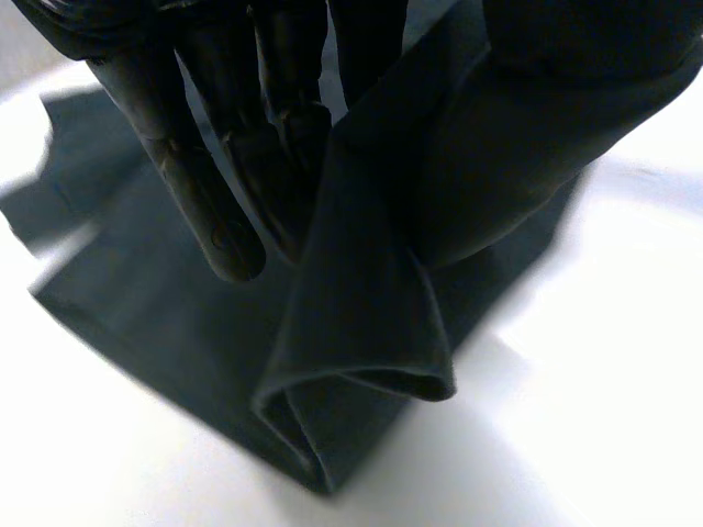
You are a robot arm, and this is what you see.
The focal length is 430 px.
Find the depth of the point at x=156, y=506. Depth: 251 millimeters.
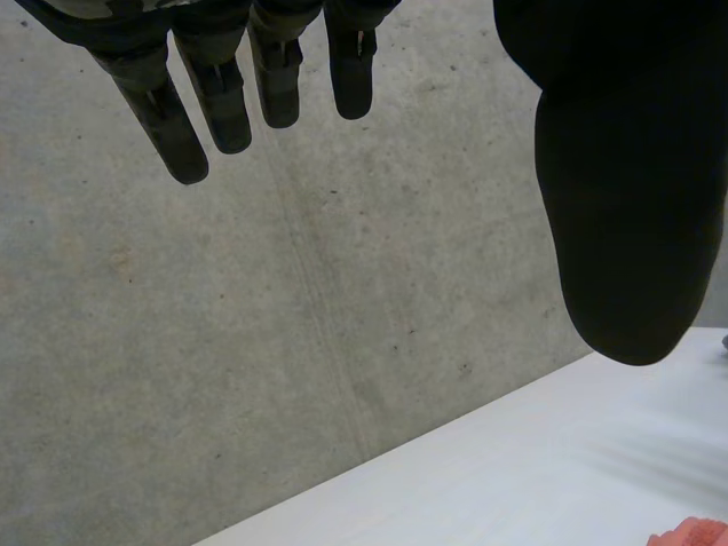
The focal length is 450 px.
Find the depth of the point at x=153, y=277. Depth: 628 millimeters.
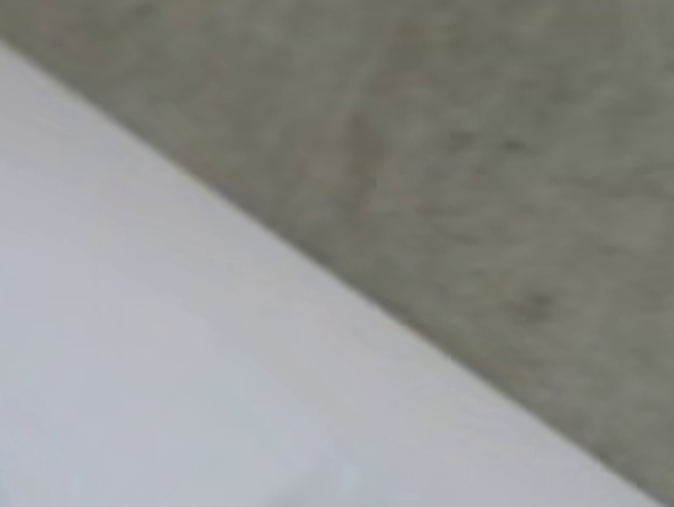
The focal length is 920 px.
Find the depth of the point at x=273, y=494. Depth: 469 millimeters.
